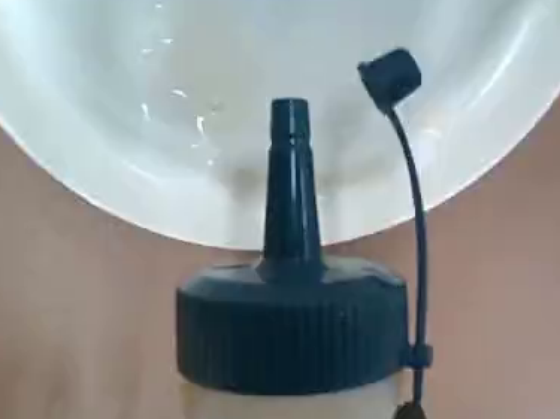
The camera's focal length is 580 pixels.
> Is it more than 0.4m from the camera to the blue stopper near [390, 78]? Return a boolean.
False
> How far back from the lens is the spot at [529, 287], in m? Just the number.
0.298
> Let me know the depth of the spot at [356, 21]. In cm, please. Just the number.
18.7
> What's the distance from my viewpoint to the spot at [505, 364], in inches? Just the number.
13.9
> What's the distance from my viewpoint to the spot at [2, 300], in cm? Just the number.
24.9
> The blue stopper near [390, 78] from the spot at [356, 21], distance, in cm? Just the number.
2.1
